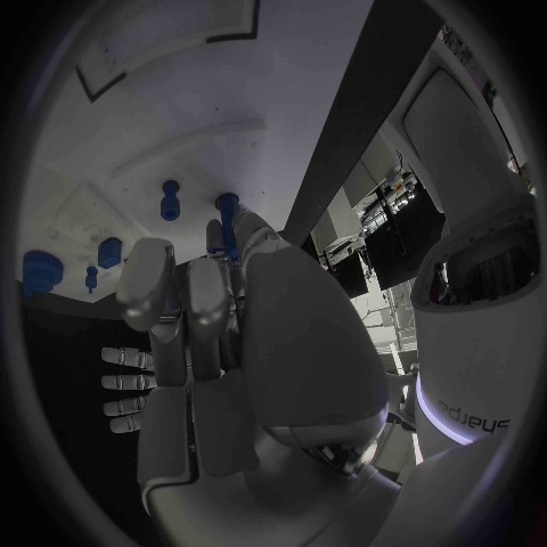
> Is the spot at pixel (207, 212) farther from the camera than the spot at pixel (284, 212), or is it the other way around? Reply in plain English.
The spot at pixel (284, 212) is the farther one.
> Give the depth of the spot at pixel (246, 199) relative to the camera. Reply in plain English.
Maybe 14.4 cm.
> How far into the scene is the spot at pixel (253, 177), counting from the camera? Reply in plain English.
It's 12.1 cm away.
> How far is the spot at pixel (207, 212) away from the spot at pixel (284, 212)? Reply in plain English.
Roughly 10.6 cm.
> Could you work out the distance between the spot at pixel (246, 199) and the spot at pixel (325, 156)? Reply in plain English.
It comes to 8.8 cm.
